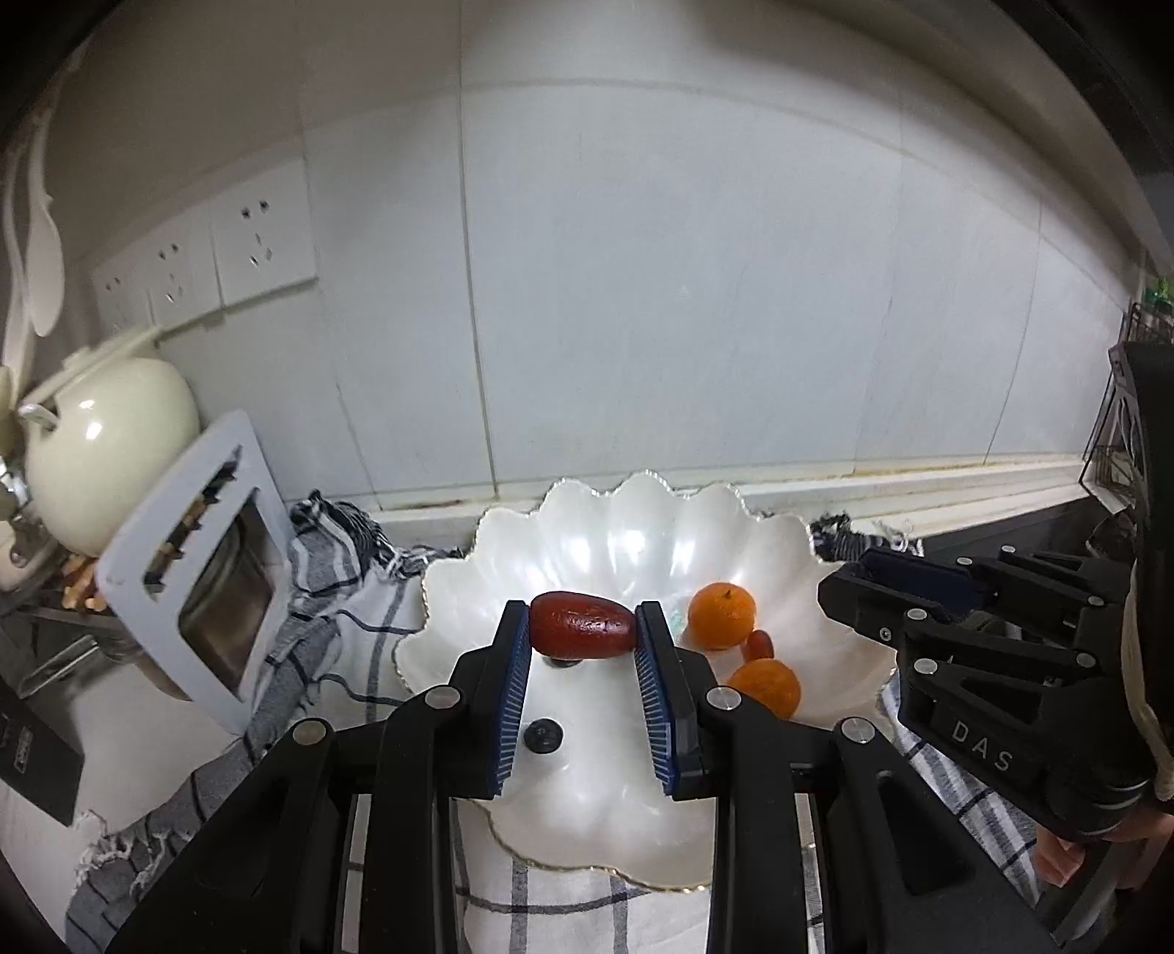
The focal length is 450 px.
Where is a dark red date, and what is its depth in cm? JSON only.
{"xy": [582, 624], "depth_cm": 11.5}
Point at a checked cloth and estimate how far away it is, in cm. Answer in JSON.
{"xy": [323, 588], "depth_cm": 29.7}
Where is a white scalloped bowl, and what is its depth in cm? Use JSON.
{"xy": [624, 529], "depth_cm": 34.3}
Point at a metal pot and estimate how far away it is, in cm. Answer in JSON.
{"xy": [232, 614], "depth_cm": 25.1}
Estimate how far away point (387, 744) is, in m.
0.061
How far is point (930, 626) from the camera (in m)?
0.099
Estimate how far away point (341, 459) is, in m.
0.330
